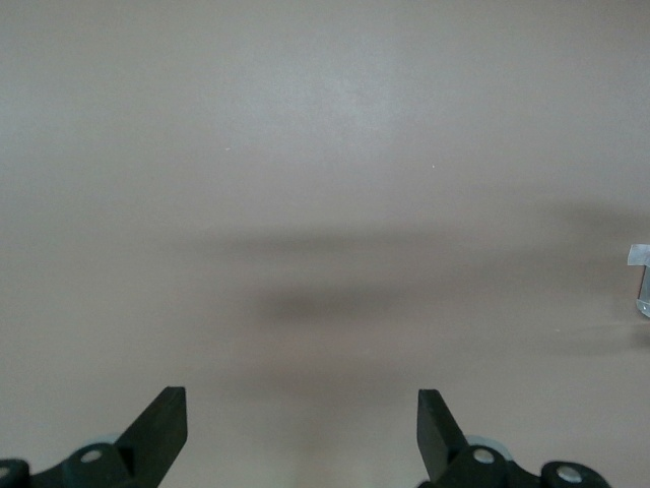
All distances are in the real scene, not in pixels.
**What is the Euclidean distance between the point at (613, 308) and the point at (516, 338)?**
14.5 centimeters

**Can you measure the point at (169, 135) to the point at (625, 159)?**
60.6 centimeters

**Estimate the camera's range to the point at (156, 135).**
51.5 centimeters

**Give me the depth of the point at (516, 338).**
57.8 centimeters

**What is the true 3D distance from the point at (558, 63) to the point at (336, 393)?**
54.3 centimeters

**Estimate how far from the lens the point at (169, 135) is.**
51.5 centimeters

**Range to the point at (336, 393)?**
59.7 centimeters

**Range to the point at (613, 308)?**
56.8 centimeters

